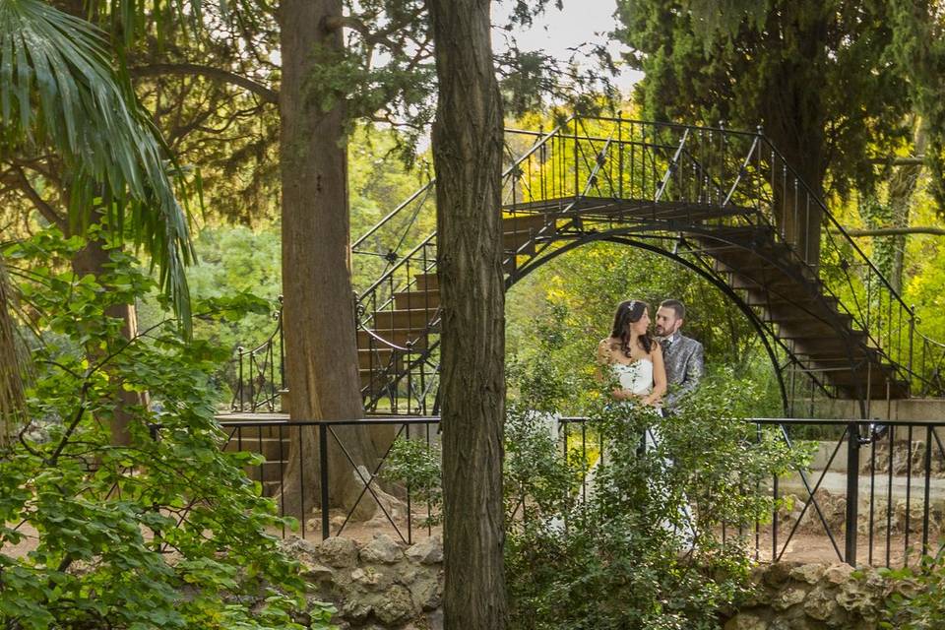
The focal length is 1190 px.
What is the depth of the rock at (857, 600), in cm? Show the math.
Opposite edges: (835, 597), (878, 597)
Physical size ≈ 29.8 cm
Apparent size = 878 - 835 = 43 px
Depth = focal length * physical size / apparent size = 1190 * 29.8 / 43 = 824.7 cm
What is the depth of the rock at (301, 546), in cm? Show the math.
Opposite edges: (283, 540), (314, 554)
Physical size ≈ 25.4 cm
Apparent size = sqrt((314 - 283)^2 + (554 - 540)^2) = 34 px
Depth = focal length * physical size / apparent size = 1190 * 25.4 / 34 = 889.0 cm
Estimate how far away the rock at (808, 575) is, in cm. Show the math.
Opposite edges: (791, 572), (824, 572)
Physical size ≈ 24.1 cm
Apparent size = 824 - 791 = 33 px
Depth = focal length * physical size / apparent size = 1190 * 24.1 / 33 = 869.1 cm
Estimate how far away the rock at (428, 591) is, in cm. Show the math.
Opposite edges: (430, 576), (430, 610)
Physical size ≈ 26.3 cm
Apparent size = 610 - 576 = 34 px
Depth = focal length * physical size / apparent size = 1190 * 26.3 / 34 = 920.5 cm
